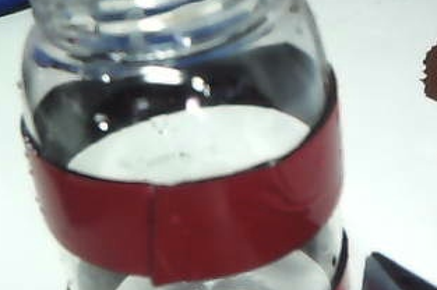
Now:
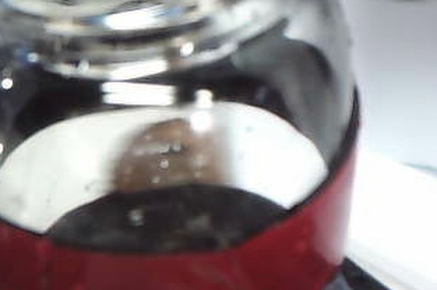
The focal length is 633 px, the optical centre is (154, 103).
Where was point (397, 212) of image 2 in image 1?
out of view
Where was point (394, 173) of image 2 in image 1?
out of view
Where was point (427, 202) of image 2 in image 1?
out of view
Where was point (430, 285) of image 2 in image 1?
out of view
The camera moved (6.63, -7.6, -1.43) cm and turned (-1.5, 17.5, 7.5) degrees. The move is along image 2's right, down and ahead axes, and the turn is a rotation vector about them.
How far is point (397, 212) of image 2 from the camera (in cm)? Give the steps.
Same point in image 1: out of view, so can't triangulate
Depth by eye ≈ 27.7 cm
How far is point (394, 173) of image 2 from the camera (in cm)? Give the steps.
Same point in image 1: out of view, so can't triangulate
Depth by eye ≈ 29.4 cm
